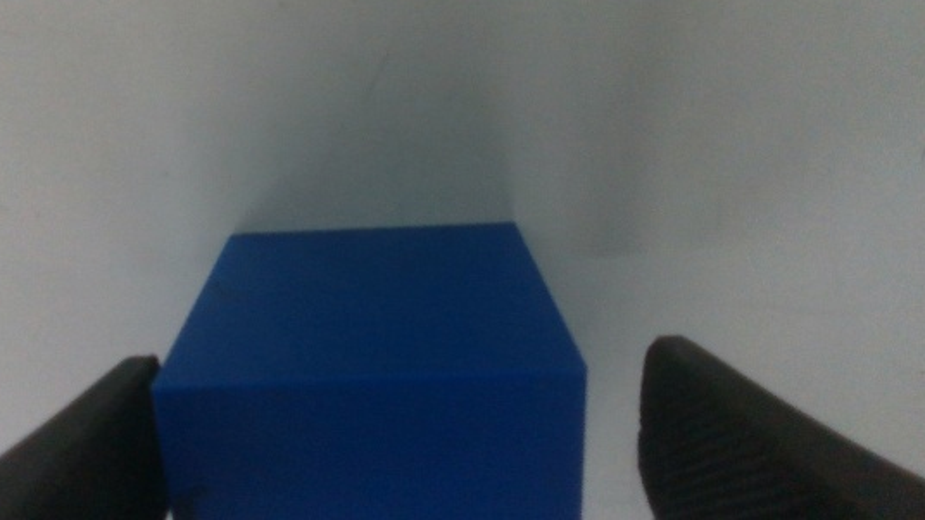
Operator question: how far should I jog the arm left/right and up/down to center on the blue cube? Use cm.
I'd say 0.6 cm left and 1.4 cm up.
what is distance of the blue cube to the camera
Use cm.
Around 10.2 cm.
